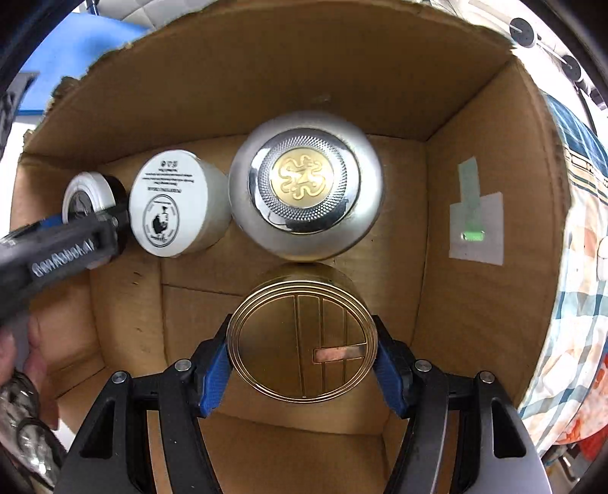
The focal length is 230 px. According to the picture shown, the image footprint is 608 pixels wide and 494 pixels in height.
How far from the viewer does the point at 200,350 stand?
8.6 cm

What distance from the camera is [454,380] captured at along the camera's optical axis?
66 millimetres

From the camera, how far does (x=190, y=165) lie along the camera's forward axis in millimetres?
106

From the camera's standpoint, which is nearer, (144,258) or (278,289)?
(278,289)

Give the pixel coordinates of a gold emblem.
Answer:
(306, 182)

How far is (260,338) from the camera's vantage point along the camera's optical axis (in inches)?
3.69

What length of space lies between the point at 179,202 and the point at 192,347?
0.120 m

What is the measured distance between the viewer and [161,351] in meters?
0.175

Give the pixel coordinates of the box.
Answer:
(475,295)

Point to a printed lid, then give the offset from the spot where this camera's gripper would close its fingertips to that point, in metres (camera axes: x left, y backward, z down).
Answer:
[171, 203], offset (0.074, 0.018, -0.067)

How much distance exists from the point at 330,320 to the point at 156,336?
6.82 inches

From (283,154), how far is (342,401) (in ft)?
0.552

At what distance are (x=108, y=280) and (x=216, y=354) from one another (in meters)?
0.184

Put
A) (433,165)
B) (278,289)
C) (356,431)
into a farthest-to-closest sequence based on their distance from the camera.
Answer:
1. (356,431)
2. (433,165)
3. (278,289)

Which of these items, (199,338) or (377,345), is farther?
(199,338)

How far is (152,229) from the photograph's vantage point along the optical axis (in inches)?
4.58

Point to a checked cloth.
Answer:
(581, 342)

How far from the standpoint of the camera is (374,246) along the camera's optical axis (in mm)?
141

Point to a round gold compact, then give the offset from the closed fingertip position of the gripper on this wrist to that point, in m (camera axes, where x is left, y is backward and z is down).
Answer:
(301, 342), offset (0.001, 0.036, -0.002)

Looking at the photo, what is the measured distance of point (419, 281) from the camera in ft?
0.460

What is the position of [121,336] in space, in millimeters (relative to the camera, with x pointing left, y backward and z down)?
(193, -183, 82)

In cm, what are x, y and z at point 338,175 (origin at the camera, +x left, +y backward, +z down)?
(-1.3, -8.2, -3.1)
